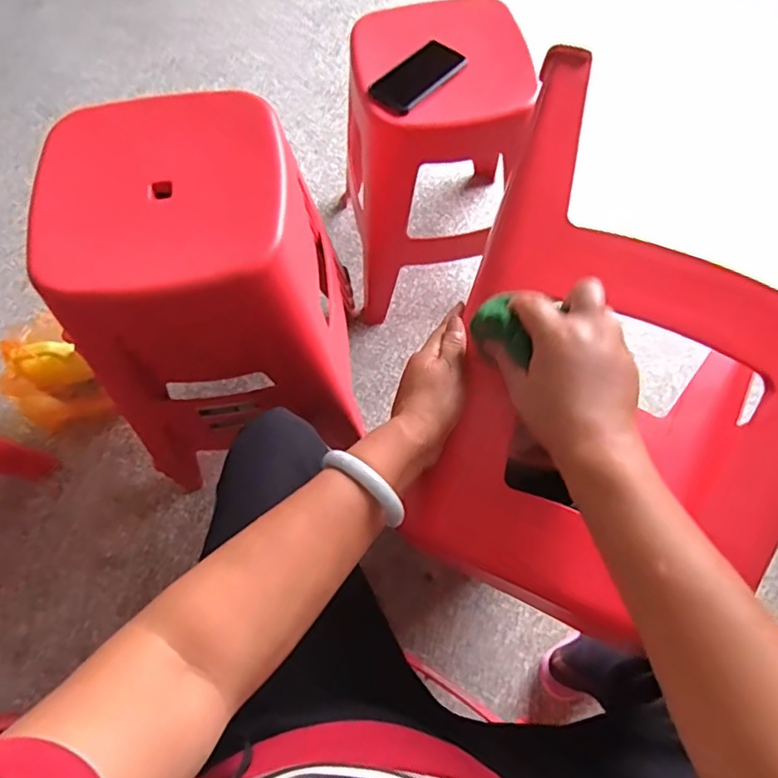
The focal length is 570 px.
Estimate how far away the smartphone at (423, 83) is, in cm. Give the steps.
Opposite edges: (379, 106), (451, 48)
True size across the line of sight ≈ 14.0 cm
Apparent size = √((451 - 379)² + (106 - 48)²) = 92 px
Distance from the camera = focal length × true size / apparent size = 570 × 14.0 / 92 = 86.7 cm
